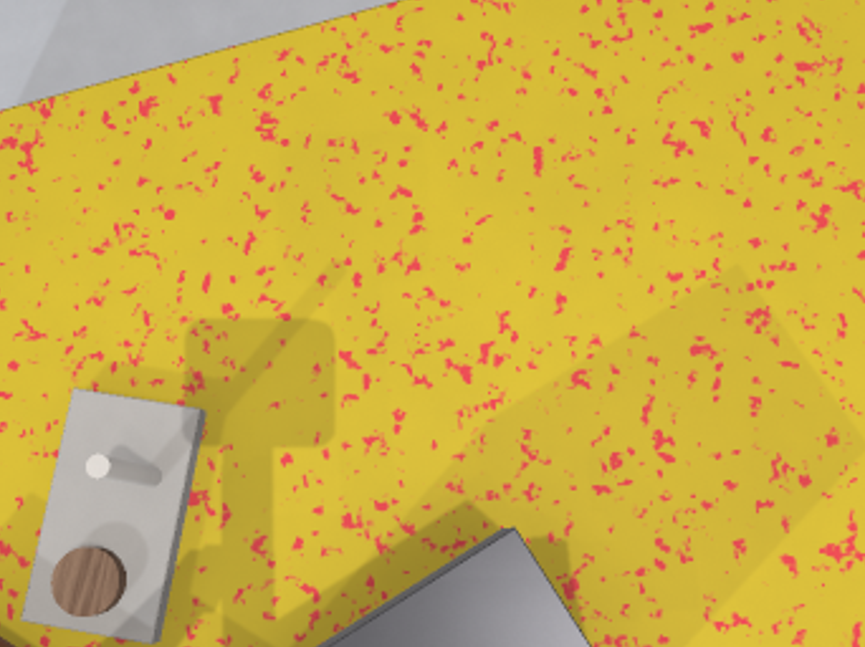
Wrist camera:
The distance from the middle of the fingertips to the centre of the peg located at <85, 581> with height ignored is 13.2 cm.
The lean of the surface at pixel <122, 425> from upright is 90 deg.
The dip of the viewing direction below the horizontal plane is 76 deg.
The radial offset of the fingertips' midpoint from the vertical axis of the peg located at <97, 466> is 12.5 cm.
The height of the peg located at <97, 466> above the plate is 4.7 cm.
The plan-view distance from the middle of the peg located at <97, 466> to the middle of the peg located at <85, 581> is 4.0 cm.
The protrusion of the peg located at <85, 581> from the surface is 0.7 cm.
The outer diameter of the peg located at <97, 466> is 0.7 cm.
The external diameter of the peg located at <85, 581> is 2.3 cm.
